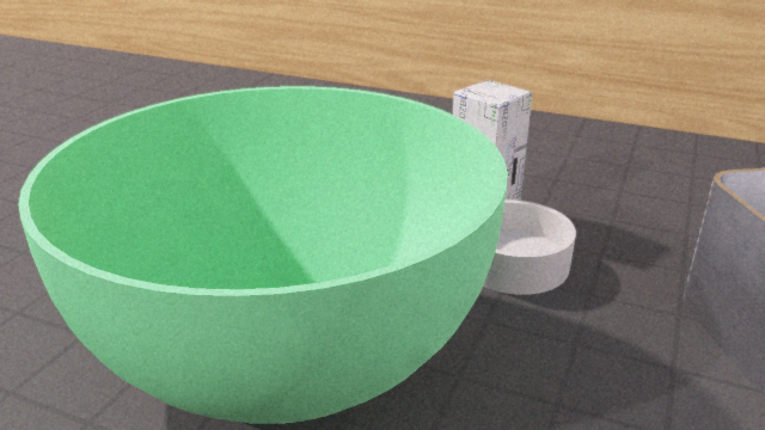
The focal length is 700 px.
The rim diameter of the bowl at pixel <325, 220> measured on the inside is 15.5 cm.
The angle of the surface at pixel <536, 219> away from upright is 1°.
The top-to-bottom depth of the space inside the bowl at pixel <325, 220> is 8.1 cm.
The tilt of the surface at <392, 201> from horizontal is 67°.
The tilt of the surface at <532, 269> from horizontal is 89°.
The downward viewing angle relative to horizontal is 29°.
